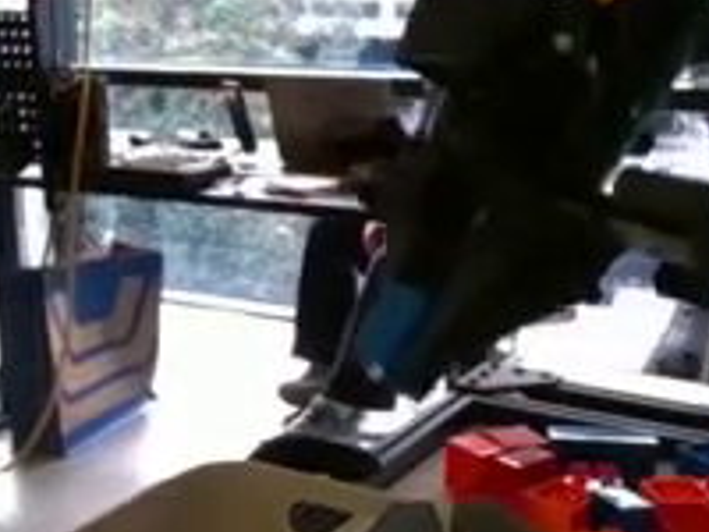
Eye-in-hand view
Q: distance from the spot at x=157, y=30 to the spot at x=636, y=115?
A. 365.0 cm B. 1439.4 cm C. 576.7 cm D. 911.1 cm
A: A
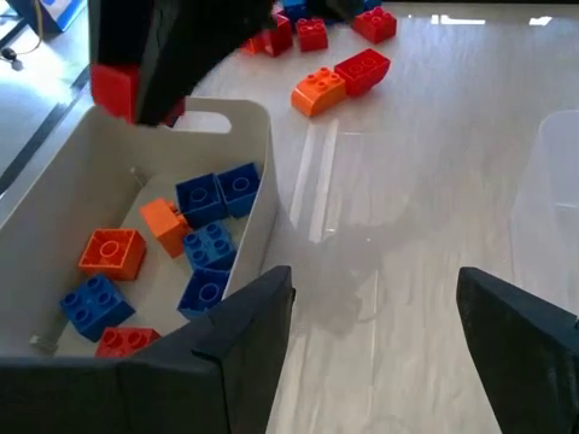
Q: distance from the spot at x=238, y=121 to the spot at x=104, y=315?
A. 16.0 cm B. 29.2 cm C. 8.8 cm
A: A
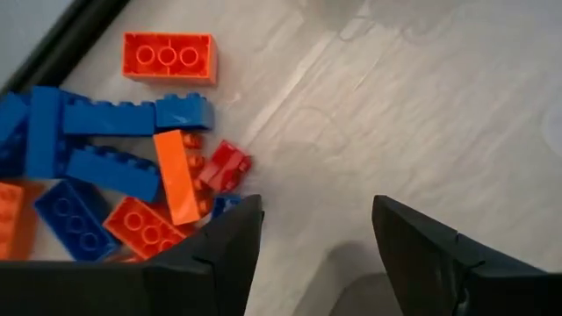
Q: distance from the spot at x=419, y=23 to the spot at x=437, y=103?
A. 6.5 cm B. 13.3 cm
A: A
